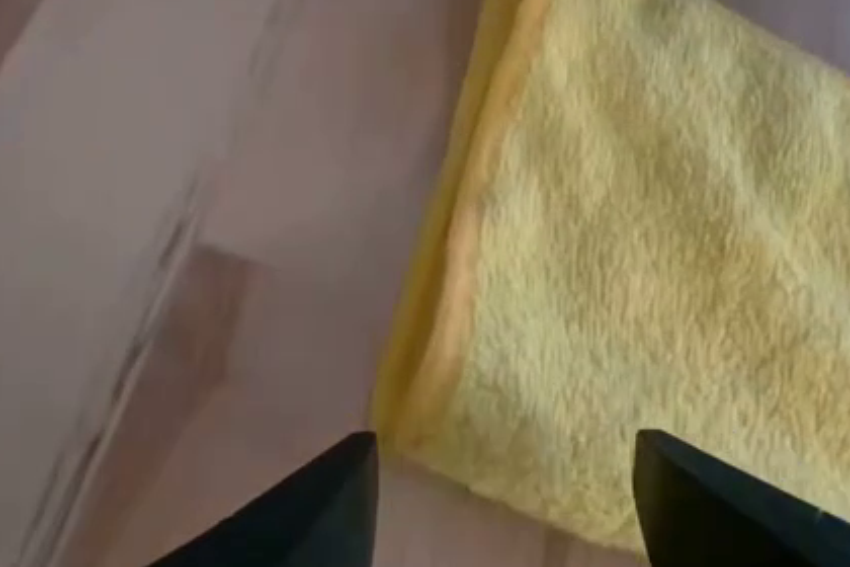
Q: Does the end effector need a leftward or rightward shift to align with the yellow towel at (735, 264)?
(A) left (B) right
A: B
Q: Along the gripper's pointing direction, how far is the fingertip plane from the yellow towel?
(A) 122 millimeters (B) 36 millimeters (C) 66 millimeters
A: C
Q: Determine, in the wrist camera frame, whether the TCP must shift up or down to point straight at the yellow towel.
(A) up (B) down
A: A
